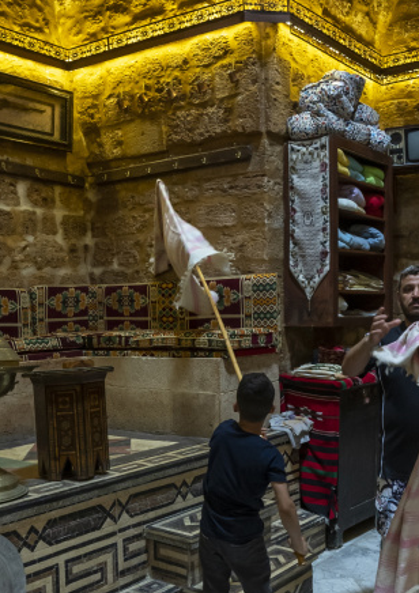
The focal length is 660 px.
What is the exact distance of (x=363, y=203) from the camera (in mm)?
4800

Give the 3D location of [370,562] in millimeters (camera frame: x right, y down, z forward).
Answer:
(940, 1550, 3868)

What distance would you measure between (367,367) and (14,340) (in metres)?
2.71

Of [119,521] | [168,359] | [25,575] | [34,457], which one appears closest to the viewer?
[25,575]

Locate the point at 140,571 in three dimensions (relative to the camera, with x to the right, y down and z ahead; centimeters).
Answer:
(-33, 132, 320)

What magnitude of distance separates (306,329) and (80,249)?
192 centimetres

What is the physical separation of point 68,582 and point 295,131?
123 inches

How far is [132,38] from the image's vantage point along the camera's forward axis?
501 centimetres

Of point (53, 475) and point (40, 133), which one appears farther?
point (40, 133)

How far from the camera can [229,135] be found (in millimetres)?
4638

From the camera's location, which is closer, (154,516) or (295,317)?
(154,516)

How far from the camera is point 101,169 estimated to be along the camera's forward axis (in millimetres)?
5296

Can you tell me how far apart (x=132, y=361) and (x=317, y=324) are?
133cm

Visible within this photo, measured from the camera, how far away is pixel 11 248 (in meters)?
4.78

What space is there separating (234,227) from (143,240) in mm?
803

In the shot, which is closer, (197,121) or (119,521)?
(119,521)

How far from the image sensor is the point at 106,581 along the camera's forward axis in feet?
9.95

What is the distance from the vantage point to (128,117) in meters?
5.11

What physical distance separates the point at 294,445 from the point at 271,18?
2.84m

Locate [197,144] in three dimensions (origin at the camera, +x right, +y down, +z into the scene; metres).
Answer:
(-0.08, -1.11, 4.81)

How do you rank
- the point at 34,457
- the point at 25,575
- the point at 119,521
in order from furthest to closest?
the point at 34,457, the point at 119,521, the point at 25,575

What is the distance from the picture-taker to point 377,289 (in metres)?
4.89

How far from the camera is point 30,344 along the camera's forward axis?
187 inches
